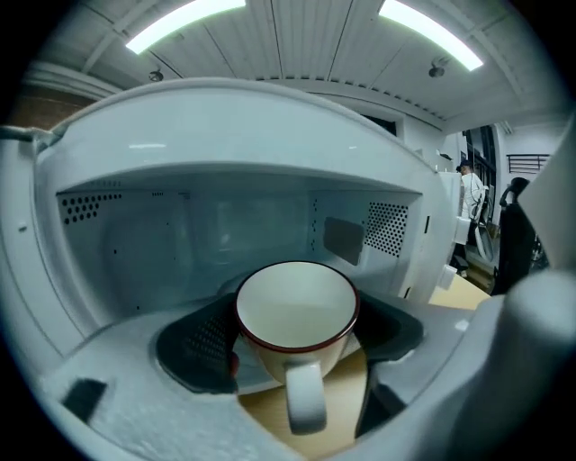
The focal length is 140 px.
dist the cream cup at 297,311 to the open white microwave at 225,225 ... 0.260 m
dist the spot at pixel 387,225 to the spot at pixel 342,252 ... 0.108 m
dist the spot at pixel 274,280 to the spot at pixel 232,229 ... 0.232 m
